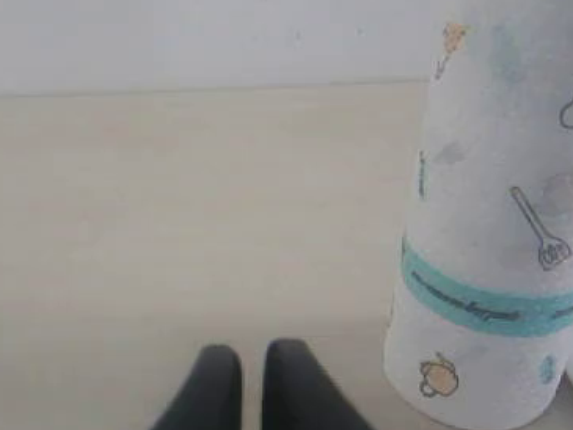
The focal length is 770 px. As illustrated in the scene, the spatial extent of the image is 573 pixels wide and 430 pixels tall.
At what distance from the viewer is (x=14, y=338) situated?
389mm

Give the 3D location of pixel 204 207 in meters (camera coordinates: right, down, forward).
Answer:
(-0.053, -0.005, 0.498)

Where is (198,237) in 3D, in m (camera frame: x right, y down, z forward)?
(-0.054, 0.014, 0.470)

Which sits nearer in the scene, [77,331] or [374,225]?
[77,331]

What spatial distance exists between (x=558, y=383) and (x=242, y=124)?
33.1 cm

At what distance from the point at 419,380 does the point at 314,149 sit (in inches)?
10.18

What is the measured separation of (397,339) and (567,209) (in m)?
0.103

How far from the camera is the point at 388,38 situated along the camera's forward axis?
65.1 cm

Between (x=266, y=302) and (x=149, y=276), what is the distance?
0.070 metres

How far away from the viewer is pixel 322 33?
2.106 ft

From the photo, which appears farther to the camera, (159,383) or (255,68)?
(255,68)

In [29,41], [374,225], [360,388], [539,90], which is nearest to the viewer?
[539,90]

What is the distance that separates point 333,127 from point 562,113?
345 mm

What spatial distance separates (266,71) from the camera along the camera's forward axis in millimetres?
655

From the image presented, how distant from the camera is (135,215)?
0.490 meters

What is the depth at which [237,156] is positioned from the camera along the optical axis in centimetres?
56.1

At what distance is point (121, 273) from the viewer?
0.437 m

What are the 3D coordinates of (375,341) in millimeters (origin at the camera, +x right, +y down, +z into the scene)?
(45, 64, 391)

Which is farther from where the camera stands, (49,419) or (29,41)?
(29,41)

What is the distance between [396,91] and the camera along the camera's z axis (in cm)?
65.9

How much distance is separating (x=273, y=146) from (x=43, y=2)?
0.217 metres

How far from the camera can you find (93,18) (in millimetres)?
613

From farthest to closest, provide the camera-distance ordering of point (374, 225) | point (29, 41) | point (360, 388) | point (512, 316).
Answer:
point (29, 41) > point (374, 225) > point (360, 388) > point (512, 316)
